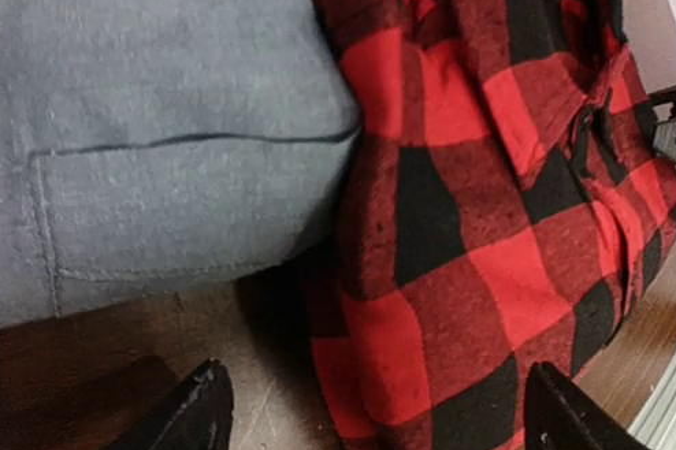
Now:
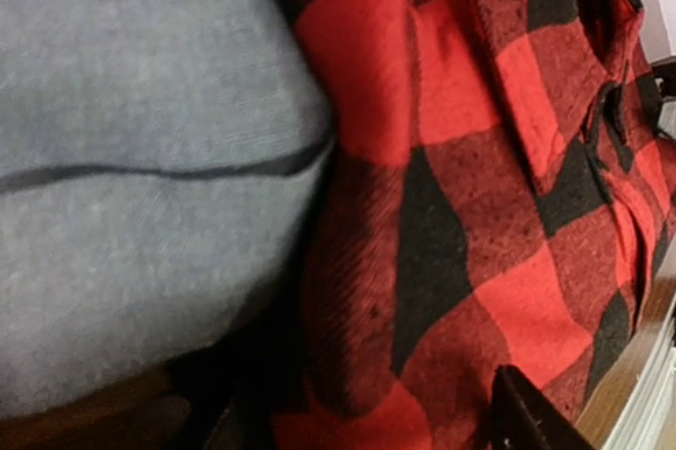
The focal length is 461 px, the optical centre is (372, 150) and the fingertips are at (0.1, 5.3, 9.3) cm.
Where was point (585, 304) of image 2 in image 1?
[567, 282]
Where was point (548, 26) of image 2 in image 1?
[528, 61]
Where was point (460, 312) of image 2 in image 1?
[453, 264]
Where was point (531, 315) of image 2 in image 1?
[516, 280]
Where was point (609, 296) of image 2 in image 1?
[593, 280]
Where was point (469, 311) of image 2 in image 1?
[460, 265]
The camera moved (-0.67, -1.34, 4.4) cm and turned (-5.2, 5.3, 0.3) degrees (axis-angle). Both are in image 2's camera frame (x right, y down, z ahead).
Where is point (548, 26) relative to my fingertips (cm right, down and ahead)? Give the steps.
Same point in image 1: (528, 61)
Lens distortion: large, but it has little effect on this depth
With the camera's turn undone = (528, 61) rotated by (5.2, -5.3, -0.3) degrees = (484, 19)
Parallax in x = 484 - 548 = -64 px
Pixels from centre = 484 - 372 = 112 px
Depth = (focal length × move right - pixels from centre × move ahead) / parallax = (461 × (-0.67) - 112 × 4.4) / (-64) = (-308.87 - 492.8) / (-64) = -801.67 / (-64) = 12.5 cm
Right of the camera ≈ 5.1 cm
Down from the camera ≈ -3.6 cm
From the fingertips = (right, down, depth) - fingertips = (5.1, -3.6, 12.5) - (0.1, 5.3, 9.3) = (5.0, -8.9, 3.2) cm
Between the fingers? no
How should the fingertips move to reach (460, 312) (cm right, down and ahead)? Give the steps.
Same point in image 1: (453, 264)
Lens distortion: small
With the camera's turn undone = (453, 264) rotated by (5.2, -5.3, -0.3) degrees = (409, 219)
Parallax in y = 219 - 312 = -93 px
Pixels from centre = 219 - 150 = 69 px
Depth = (focal length × move down - pixels from centre × move ahead) / parallax = (461 × (-1.34) - 69 × 4.4) / (-93) = (-617.74 - 303.6) / (-93) = -921.34 / (-93) = 9.9 cm
Right of the camera ≈ 2.0 cm
Down from the camera ≈ 3.7 cm
From the fingertips = (right, down, depth) - fingertips = (2.0, 3.7, 9.9) - (0.1, 5.3, 9.3) = (1.9, -1.6, 0.6) cm
Between the fingers? maybe
